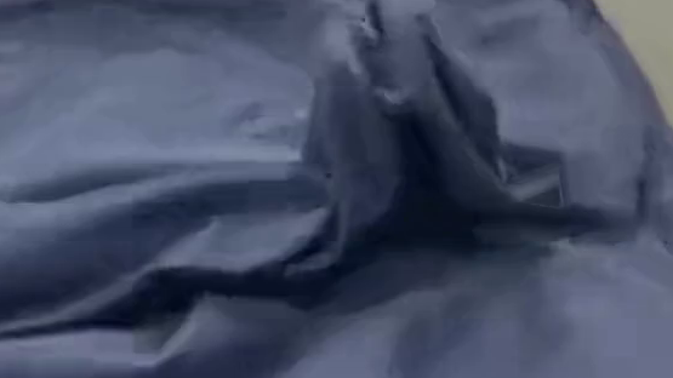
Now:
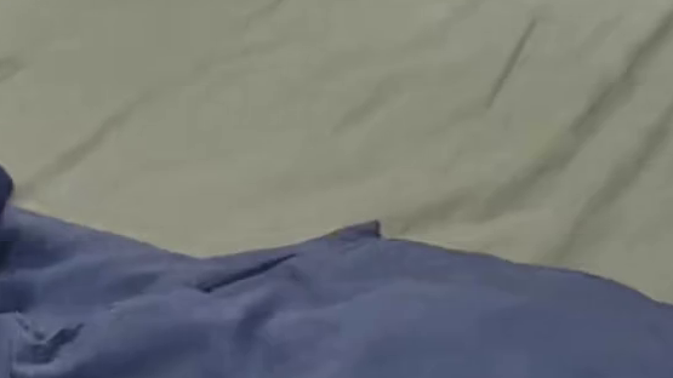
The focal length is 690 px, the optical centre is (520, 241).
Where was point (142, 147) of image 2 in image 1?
out of view
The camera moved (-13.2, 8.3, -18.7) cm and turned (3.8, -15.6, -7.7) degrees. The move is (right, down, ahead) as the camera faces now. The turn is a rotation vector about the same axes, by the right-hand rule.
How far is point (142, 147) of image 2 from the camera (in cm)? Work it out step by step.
Same point in image 1: out of view, so can't triangulate
Depth by eye ≈ 33.4 cm
